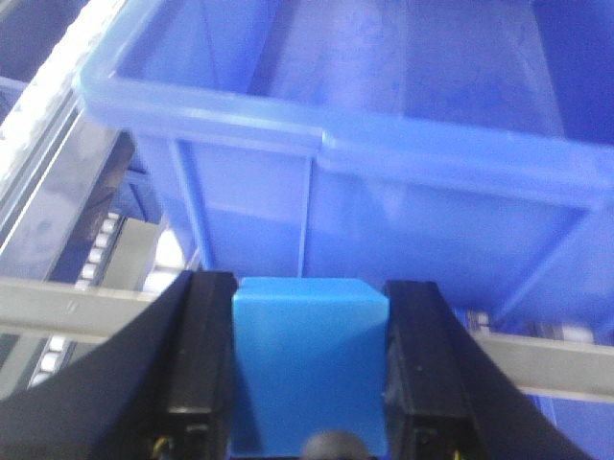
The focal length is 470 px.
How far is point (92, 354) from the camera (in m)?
0.08
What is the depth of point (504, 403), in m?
0.08
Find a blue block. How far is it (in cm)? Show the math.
Pixel: (309, 346)
Edge pixels: (309, 435), (311, 279)
Apparent size = sqrt((311 - 309)**2 + (435 - 279)**2) = 156 px
Actual size ~ 3.5 cm
Distance from the camera = focal length * actual size / apparent size = 470 * 3.5 / 156 = 10.5 cm
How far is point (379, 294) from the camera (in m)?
0.11
